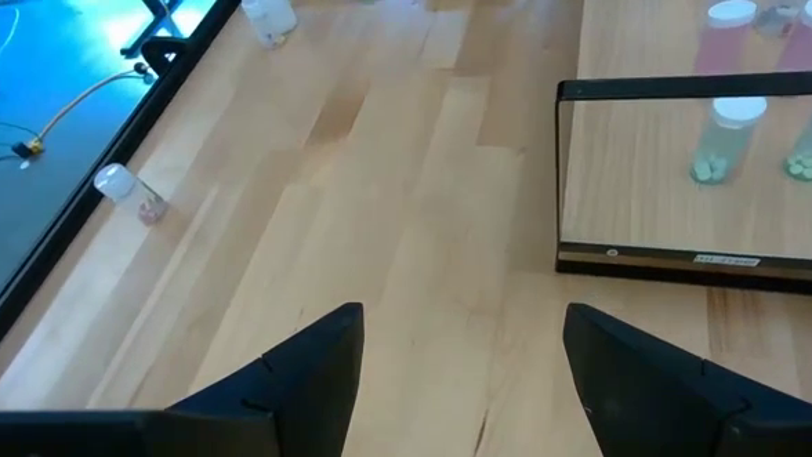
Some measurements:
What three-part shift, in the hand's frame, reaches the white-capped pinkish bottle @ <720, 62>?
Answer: right 20 centimeters; up 8 centimeters; forward 25 centimeters
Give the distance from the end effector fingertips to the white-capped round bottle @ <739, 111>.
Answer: 25 centimeters
